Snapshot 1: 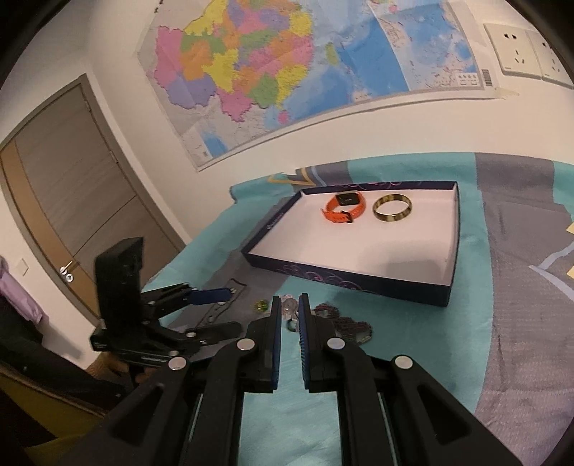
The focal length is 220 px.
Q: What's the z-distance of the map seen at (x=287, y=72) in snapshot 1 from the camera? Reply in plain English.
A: Its depth is about 33.7 cm.
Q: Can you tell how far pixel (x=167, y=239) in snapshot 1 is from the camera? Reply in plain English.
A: Depth: 138.8 cm.
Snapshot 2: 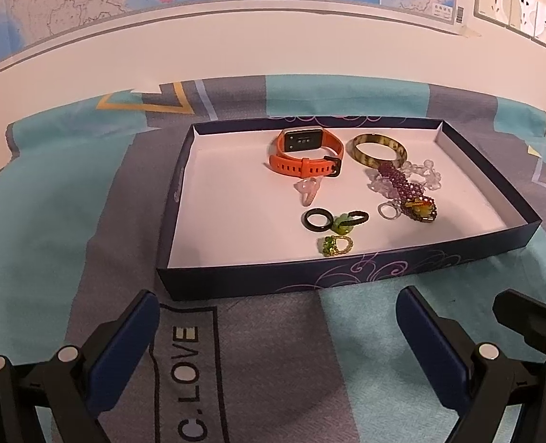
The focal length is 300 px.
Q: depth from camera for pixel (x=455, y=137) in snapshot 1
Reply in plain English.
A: The depth is 25.2 cm.
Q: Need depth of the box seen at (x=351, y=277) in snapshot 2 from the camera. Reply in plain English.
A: The camera is 17.2 cm from the box seen at (x=351, y=277) in snapshot 2.
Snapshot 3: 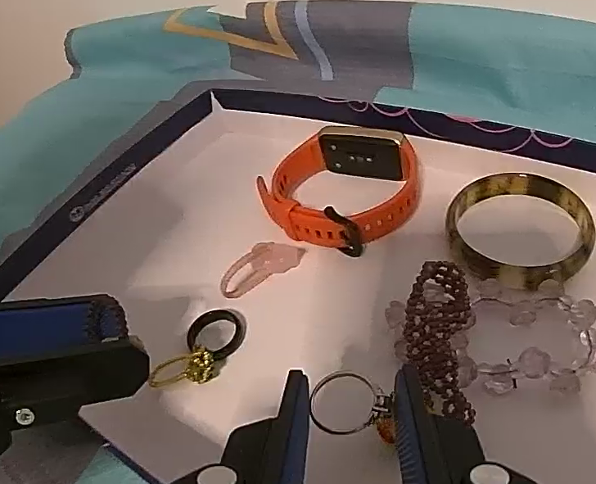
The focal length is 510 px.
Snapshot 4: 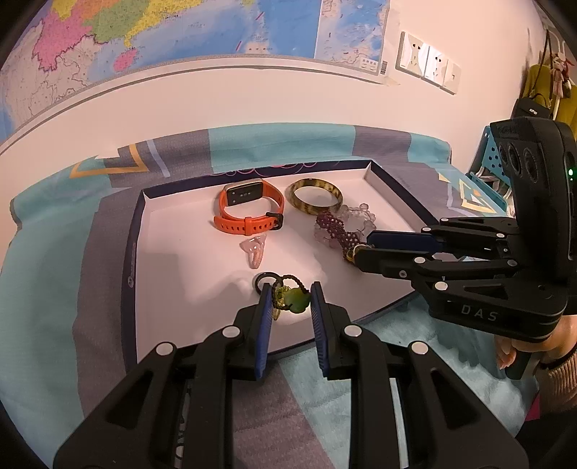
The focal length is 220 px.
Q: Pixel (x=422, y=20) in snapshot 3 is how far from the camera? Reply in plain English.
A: It's 29.1 cm away.
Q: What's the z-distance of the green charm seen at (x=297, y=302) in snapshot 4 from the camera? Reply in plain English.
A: 12.0 cm, roughly.
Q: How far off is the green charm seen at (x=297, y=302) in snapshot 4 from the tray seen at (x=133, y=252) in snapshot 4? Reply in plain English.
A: About 13.6 cm, straight-line.
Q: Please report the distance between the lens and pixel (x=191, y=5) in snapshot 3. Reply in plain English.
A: It's about 42.1 cm away.
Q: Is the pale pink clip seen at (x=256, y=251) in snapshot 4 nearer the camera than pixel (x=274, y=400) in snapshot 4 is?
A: no
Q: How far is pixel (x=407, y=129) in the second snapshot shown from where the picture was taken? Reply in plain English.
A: Maybe 30.9 cm.
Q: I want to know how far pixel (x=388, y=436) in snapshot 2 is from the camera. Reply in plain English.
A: It's 11.1 cm away.
